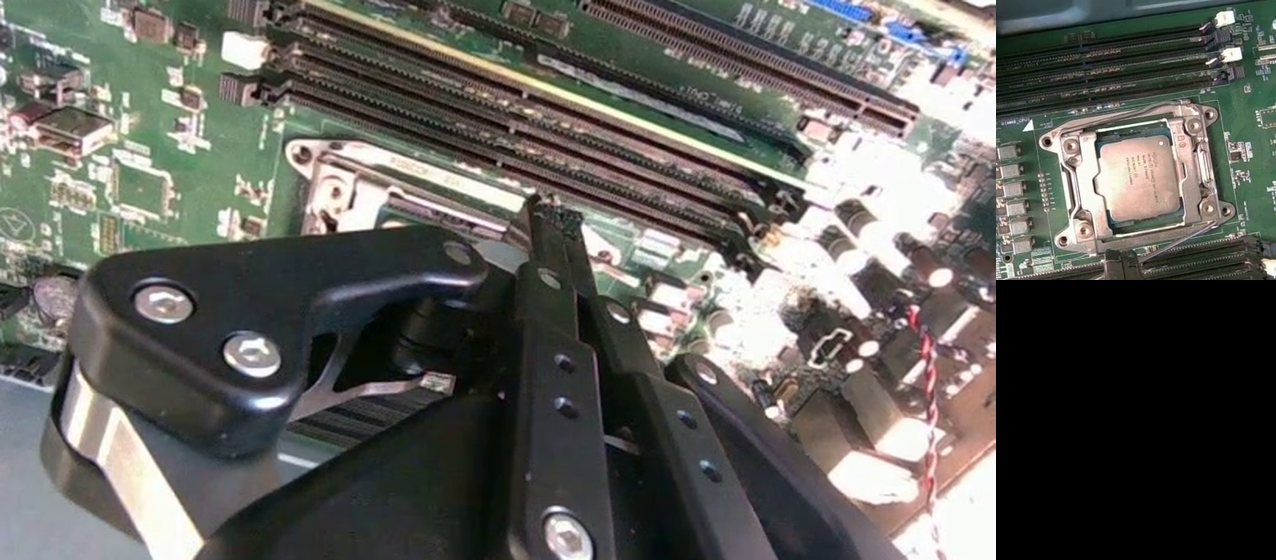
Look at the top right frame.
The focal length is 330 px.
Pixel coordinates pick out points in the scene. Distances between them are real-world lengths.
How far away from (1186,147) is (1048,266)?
10.1 centimetres

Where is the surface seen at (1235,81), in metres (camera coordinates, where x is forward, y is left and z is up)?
(0.200, -0.058, 0.035)

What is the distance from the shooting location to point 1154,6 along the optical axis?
0.19 meters

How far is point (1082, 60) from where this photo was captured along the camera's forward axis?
184 millimetres

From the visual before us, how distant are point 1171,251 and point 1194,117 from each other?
76 millimetres

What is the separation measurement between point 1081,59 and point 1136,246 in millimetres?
110

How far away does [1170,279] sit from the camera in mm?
187

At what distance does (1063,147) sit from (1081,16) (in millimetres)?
74

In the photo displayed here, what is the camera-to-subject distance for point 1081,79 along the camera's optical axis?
18.4cm

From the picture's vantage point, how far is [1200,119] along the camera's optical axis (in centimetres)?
19.0

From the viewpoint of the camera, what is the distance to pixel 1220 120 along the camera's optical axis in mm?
198

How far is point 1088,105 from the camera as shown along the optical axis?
0.18 meters

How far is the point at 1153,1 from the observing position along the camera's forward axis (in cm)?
18.1

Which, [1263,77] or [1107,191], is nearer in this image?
[1107,191]

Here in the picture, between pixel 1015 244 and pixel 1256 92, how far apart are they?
0.16m

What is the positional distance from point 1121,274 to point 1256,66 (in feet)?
0.47

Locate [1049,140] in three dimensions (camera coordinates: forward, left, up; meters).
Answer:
(0.184, 0.049, 0.000)

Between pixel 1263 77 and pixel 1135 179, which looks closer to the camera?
pixel 1135 179

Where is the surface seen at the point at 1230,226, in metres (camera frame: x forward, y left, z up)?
(0.197, -0.053, -0.050)

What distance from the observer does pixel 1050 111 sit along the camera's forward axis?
183 millimetres
